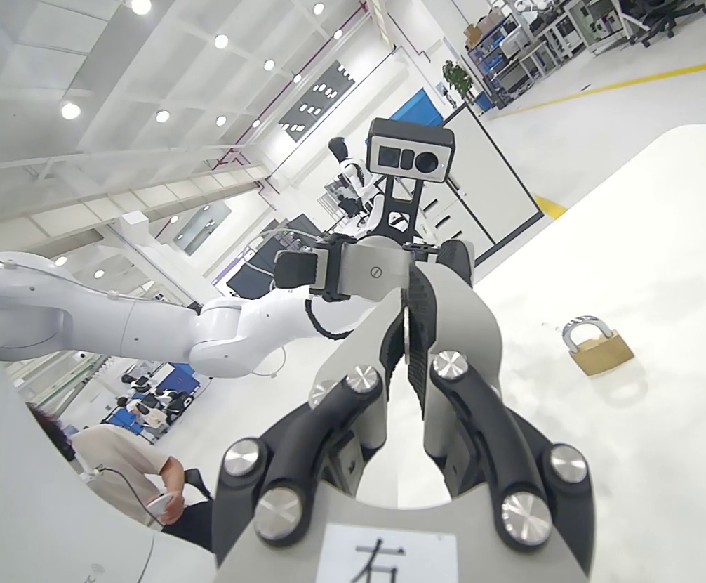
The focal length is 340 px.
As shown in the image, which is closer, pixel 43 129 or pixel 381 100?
pixel 43 129

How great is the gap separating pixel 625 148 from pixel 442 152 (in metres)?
2.428

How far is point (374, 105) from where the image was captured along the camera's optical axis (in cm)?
559.2

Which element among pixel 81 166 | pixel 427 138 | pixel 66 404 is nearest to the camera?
pixel 427 138

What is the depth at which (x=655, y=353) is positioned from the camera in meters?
0.243

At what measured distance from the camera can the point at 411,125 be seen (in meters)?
0.248

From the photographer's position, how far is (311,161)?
227.15 inches

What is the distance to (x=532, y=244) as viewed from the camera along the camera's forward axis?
0.524 metres

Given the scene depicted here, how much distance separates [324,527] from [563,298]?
16.29 inches

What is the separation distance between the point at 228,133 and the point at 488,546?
22.283 ft

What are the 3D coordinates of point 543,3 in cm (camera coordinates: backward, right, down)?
(-406.3, 257.3, -393.4)

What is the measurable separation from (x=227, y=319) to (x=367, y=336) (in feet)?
1.321

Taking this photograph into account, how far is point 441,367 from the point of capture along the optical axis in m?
0.085

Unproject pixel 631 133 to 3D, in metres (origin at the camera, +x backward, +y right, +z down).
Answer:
(-1.919, 1.810, -1.033)

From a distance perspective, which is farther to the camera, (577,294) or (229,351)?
(229,351)

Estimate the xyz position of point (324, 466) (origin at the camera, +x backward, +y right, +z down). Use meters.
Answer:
(-0.071, -0.005, 0.036)

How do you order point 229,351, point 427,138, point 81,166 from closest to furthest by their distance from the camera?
point 427,138
point 229,351
point 81,166

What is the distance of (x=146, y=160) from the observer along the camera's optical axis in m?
4.750

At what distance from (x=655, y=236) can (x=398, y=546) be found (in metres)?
0.434

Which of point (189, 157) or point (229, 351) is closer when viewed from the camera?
point (229, 351)

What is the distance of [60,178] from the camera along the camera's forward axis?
12.832 feet

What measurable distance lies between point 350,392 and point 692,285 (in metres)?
0.343

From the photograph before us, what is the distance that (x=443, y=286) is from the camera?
0.107 meters
